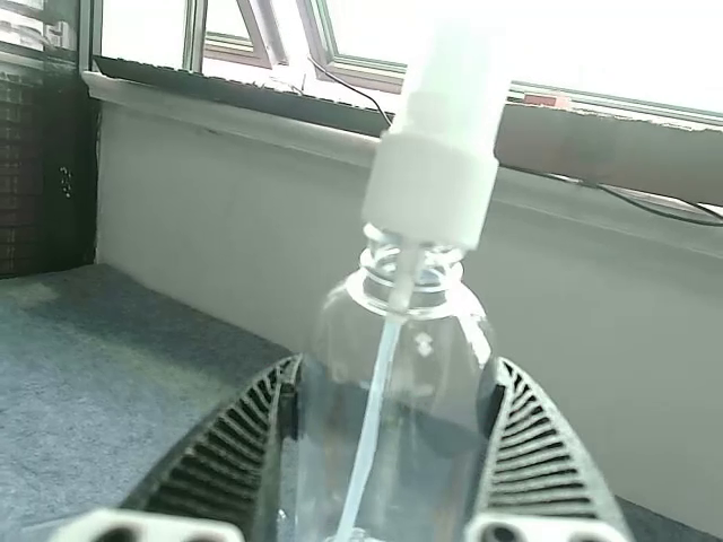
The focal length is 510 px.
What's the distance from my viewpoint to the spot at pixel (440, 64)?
86 mm
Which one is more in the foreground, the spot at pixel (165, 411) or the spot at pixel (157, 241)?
the spot at pixel (165, 411)
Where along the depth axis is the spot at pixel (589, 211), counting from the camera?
416 mm
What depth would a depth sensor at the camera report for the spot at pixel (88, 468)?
387 mm
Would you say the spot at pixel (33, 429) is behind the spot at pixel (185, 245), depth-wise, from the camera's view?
no
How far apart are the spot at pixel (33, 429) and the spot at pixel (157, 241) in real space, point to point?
335 mm
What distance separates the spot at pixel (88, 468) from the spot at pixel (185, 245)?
347 mm
